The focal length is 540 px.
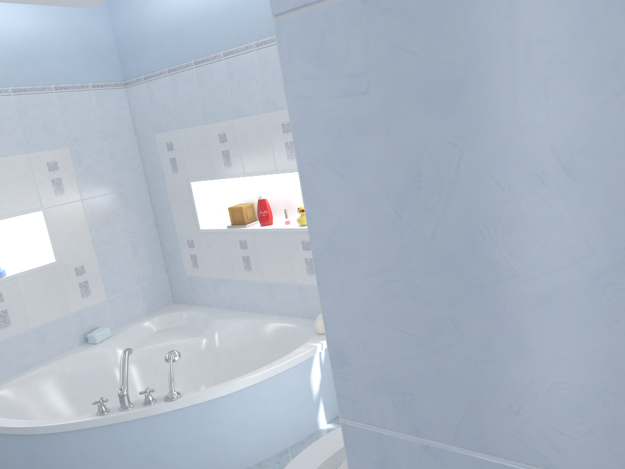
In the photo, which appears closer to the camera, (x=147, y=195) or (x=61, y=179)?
(x=61, y=179)

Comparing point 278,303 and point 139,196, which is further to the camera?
point 139,196

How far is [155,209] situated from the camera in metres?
3.84

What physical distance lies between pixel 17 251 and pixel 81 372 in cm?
84

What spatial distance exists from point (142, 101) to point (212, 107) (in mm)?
667

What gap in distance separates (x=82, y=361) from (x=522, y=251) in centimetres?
340

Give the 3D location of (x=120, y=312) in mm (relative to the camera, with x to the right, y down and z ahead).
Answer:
(-1294, 529, 3649)

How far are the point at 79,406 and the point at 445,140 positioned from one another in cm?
339

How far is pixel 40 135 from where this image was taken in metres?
3.23

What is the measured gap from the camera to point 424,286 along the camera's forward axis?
15.2 inches

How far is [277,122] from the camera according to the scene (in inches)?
117

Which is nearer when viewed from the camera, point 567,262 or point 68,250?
point 567,262

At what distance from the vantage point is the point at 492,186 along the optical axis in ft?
1.11

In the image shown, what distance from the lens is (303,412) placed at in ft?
9.17

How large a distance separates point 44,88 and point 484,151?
3481 millimetres

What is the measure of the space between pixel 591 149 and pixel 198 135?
325cm

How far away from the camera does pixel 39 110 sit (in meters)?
3.23

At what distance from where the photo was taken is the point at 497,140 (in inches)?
12.9

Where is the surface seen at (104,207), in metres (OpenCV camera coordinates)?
(-1.37, -0.17, 3.56)

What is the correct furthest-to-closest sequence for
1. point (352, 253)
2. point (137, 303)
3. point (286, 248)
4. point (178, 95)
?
1. point (137, 303)
2. point (178, 95)
3. point (286, 248)
4. point (352, 253)

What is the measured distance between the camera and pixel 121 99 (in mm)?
3659

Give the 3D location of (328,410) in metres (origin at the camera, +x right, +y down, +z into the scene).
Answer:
(0.09, 0.95, 2.92)

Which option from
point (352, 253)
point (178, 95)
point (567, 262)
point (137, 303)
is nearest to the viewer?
point (567, 262)
